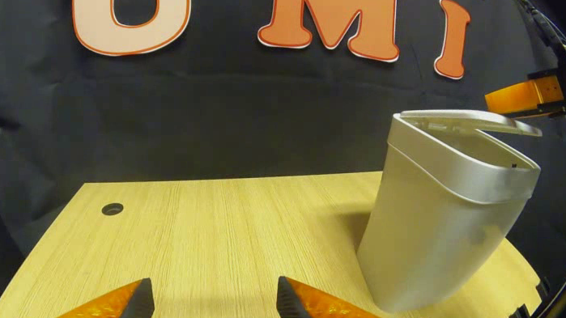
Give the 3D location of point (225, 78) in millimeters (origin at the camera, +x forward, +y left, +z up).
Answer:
(503, 110, 189)

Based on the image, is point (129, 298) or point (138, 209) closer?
point (129, 298)

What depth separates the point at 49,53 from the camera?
33.3 centimetres

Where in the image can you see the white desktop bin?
[440,224]

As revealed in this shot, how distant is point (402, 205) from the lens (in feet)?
1.11

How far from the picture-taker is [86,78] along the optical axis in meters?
0.40

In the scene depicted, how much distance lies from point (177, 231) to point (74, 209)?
27.5cm

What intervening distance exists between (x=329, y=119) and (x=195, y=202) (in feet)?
1.28

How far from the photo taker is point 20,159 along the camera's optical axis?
0.36 meters

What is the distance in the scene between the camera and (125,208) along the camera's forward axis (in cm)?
49.1

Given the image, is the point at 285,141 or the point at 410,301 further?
the point at 285,141

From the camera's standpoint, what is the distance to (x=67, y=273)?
0.29m

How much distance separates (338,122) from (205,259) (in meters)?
0.47

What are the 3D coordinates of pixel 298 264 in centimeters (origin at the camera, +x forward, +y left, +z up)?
(43.8, -3.7, -21.3)

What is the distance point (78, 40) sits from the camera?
1.148ft

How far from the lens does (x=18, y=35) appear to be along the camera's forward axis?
0.26 m

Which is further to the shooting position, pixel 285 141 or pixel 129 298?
pixel 285 141

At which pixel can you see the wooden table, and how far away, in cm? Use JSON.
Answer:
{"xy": [197, 232], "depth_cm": 47.1}

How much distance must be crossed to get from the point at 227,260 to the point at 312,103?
0.42 m
